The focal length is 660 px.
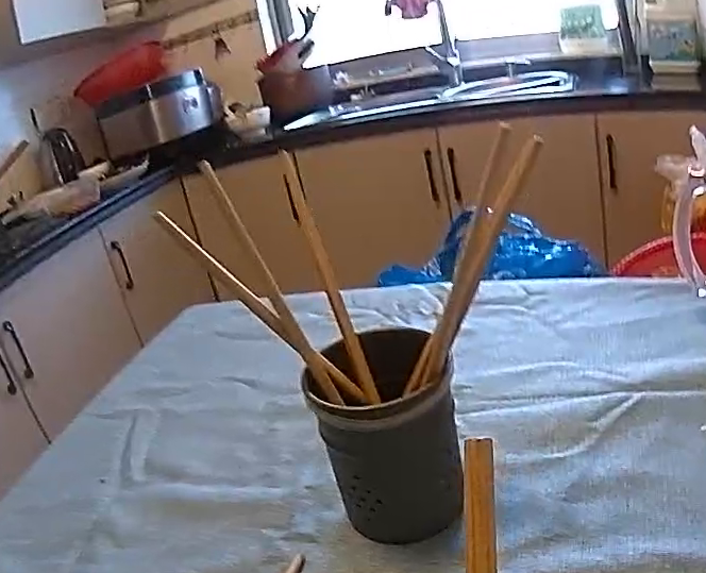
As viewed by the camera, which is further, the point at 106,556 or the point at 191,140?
the point at 191,140

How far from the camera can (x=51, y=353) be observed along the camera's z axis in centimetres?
129.8

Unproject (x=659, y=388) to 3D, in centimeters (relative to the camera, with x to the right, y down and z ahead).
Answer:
(21.9, 6.7, 42.8)

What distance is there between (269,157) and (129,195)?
36.8cm

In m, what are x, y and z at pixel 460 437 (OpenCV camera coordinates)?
(0.073, 0.103, 0.432)

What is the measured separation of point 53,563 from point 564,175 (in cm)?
133.3

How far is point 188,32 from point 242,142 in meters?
0.722

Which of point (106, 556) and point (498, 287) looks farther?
point (498, 287)

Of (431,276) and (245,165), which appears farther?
(245,165)

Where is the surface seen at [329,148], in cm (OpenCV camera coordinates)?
(-6.7, -34.7, 161.4)

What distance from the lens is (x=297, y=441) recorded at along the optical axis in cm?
47.5

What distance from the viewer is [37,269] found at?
4.210 ft

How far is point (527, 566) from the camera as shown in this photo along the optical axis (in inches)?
12.29

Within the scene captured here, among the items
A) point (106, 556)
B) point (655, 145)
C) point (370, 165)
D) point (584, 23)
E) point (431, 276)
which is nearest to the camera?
point (106, 556)

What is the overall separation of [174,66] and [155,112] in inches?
24.03

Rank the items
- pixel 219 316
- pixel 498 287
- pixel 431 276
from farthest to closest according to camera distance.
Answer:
pixel 431 276
pixel 219 316
pixel 498 287

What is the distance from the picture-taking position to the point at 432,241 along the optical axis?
5.319 ft

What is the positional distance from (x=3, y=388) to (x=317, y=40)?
4.478 feet

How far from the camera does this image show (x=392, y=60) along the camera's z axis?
2073mm

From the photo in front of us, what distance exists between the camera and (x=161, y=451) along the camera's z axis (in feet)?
1.674

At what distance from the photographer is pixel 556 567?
0.305 metres

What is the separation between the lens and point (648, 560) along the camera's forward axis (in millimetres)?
292

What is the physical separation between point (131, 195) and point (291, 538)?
4.496ft
